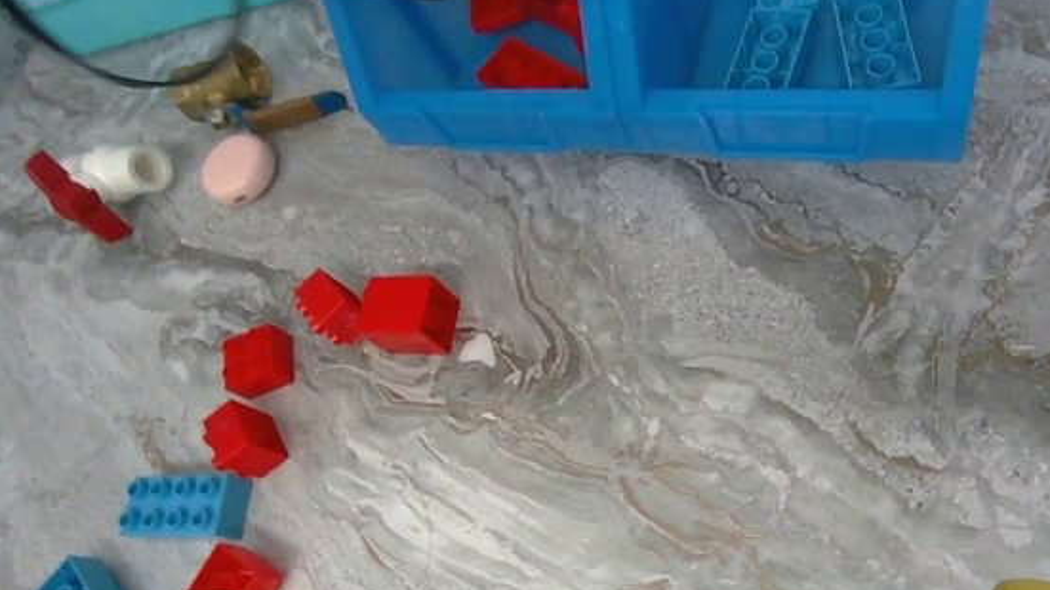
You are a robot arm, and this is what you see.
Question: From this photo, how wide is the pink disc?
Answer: 5.0 centimetres

